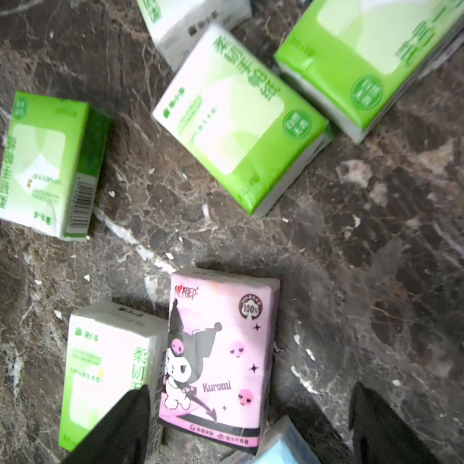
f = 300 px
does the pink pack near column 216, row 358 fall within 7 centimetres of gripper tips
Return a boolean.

true

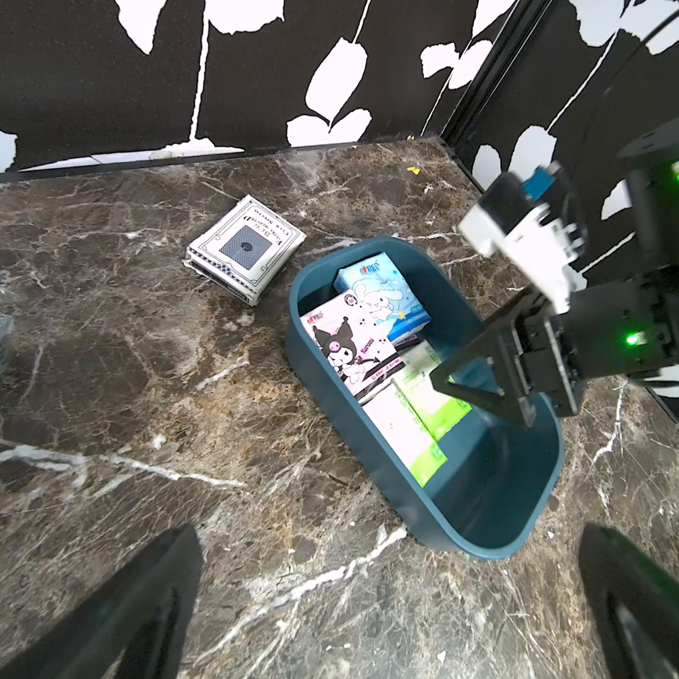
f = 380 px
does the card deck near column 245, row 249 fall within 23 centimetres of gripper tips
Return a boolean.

false

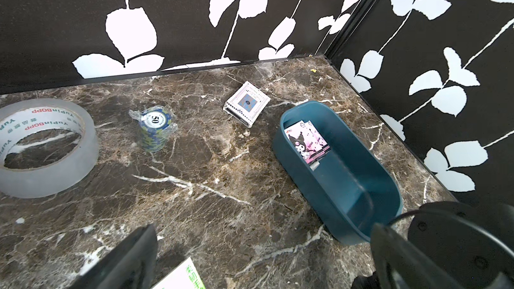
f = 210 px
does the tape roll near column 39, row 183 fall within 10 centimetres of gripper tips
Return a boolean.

false

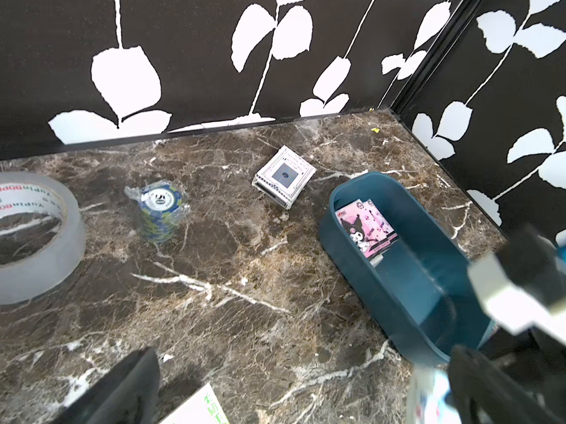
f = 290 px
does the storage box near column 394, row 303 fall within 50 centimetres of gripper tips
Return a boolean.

true

